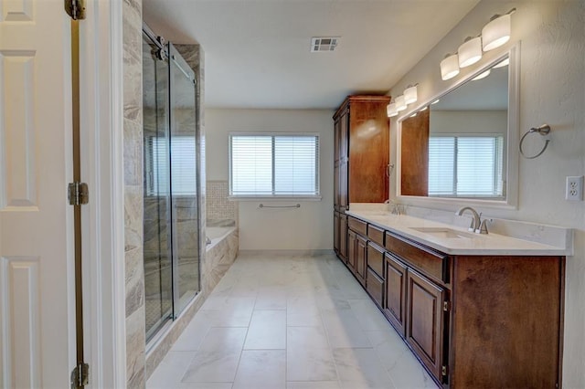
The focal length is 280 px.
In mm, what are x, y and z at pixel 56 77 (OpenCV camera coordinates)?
(-989, -492, 1154)

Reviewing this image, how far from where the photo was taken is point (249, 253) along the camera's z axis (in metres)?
4.72

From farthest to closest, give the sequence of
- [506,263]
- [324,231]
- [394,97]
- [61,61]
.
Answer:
[324,231]
[394,97]
[506,263]
[61,61]

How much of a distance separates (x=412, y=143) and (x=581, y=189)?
190 cm

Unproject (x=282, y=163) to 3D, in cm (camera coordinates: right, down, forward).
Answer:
(-16, -53, 473)

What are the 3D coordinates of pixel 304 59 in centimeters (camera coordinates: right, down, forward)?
(13, -141, 288)

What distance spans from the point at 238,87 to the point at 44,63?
2.71 meters

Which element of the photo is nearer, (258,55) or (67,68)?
(67,68)

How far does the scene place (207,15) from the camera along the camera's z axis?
2.16 metres

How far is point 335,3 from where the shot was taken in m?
2.00

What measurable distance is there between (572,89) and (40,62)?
2456mm

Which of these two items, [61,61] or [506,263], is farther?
[506,263]

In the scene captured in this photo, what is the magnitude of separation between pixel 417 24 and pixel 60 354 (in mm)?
3092

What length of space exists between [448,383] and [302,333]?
103 cm

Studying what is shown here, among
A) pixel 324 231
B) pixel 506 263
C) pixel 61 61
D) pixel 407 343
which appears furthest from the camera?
pixel 324 231

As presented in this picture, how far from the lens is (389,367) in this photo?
69.7 inches

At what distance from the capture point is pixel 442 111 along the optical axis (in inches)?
100

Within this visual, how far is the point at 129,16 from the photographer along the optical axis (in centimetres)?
134

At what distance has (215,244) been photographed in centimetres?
336

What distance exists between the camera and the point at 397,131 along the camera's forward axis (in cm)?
351

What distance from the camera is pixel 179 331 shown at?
2139 mm

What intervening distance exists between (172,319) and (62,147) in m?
1.49

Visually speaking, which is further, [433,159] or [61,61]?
[433,159]
